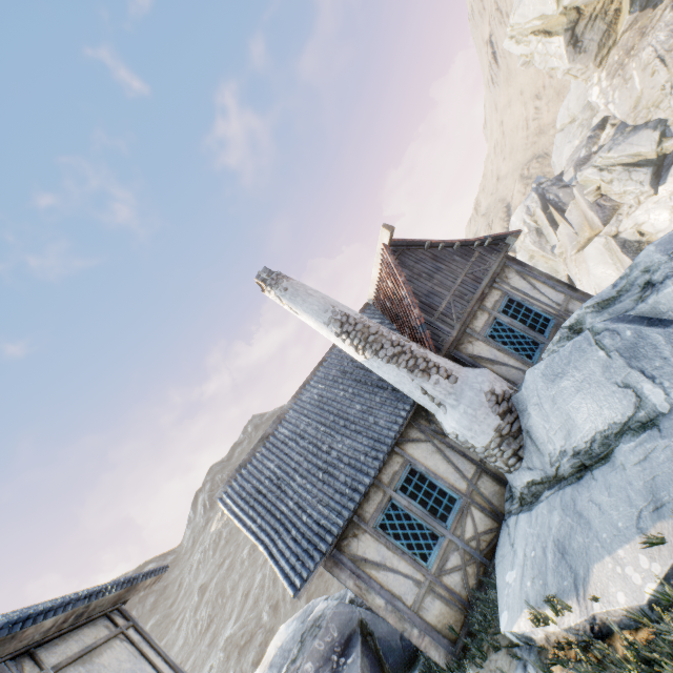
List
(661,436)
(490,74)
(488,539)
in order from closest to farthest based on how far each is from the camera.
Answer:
(661,436) → (488,539) → (490,74)

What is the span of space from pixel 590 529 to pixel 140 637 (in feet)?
26.1

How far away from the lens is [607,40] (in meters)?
25.4

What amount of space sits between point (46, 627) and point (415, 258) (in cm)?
995

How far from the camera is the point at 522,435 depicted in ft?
21.5

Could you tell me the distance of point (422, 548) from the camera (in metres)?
6.94

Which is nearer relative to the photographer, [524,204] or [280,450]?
[280,450]

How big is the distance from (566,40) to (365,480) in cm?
3629

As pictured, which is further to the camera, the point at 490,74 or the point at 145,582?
the point at 490,74

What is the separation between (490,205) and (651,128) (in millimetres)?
43525

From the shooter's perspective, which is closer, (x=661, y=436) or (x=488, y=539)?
(x=661, y=436)

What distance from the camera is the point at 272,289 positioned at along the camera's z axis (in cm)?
859

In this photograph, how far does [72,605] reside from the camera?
4941mm

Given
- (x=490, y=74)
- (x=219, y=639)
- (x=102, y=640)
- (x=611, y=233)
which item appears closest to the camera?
(x=102, y=640)

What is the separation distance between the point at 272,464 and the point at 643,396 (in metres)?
7.72

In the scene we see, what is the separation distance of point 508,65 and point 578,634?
8202 centimetres

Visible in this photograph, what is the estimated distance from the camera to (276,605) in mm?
36188

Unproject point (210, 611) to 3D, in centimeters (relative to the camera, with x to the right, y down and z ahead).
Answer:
(-1871, 4094, 5009)

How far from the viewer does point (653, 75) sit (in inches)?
888

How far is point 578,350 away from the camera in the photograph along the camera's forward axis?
5.44 metres

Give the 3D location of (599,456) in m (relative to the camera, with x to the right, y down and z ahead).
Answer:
(4.01, 1.83, 5.12)

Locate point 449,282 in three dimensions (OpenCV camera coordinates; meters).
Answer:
(3.03, -1.45, 9.02)

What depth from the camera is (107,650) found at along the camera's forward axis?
18.2 ft
